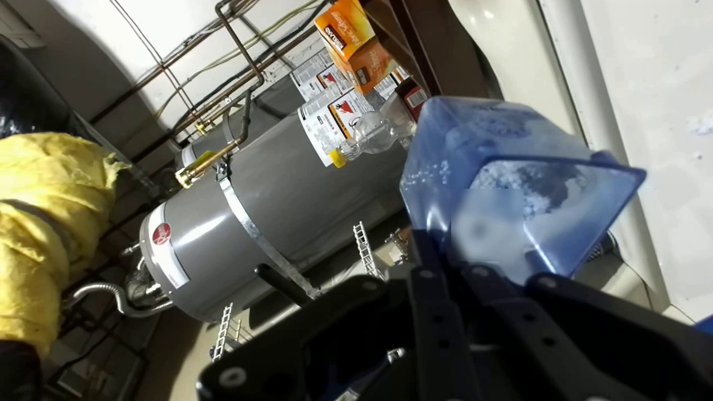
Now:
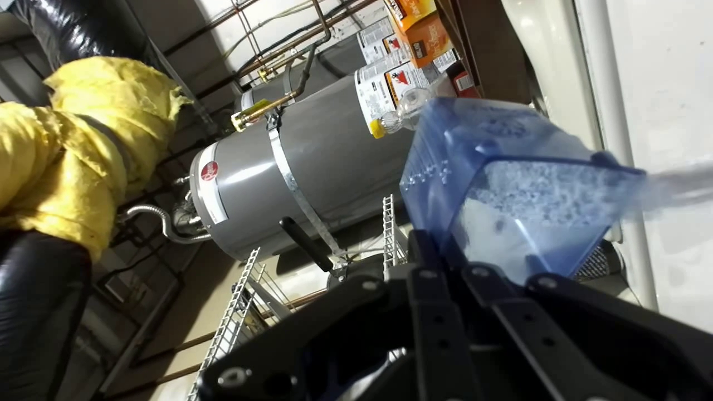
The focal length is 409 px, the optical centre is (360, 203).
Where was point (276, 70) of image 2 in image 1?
[213, 121]
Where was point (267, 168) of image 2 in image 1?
[224, 219]
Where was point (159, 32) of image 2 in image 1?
[82, 101]
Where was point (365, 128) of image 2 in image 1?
[318, 161]
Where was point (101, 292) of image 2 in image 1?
[54, 391]
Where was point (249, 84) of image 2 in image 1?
[187, 140]
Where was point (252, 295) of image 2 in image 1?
hidden
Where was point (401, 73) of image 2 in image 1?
[344, 103]
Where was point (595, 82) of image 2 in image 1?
[566, 68]
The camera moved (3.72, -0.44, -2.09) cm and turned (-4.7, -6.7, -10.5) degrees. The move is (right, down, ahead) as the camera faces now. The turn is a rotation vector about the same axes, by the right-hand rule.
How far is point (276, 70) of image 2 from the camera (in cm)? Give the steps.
In image 1: (213, 121)
Lens distortion: small
With the camera's turn undone = (213, 121) rotated by (4.7, 6.7, 10.5) degrees = (282, 68)
Shift in x = 282 - 276 = 6 px, too small to triangulate
Depth ≈ 216.8 cm
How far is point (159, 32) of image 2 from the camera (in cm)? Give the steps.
In image 1: (82, 101)
Lens distortion: small
With the camera's turn undone = (82, 101) rotated by (4.7, 6.7, 10.5) degrees = (165, 29)
Shift in x = 165 - 159 = 6 px, too small to triangulate
Depth ≈ 214.9 cm
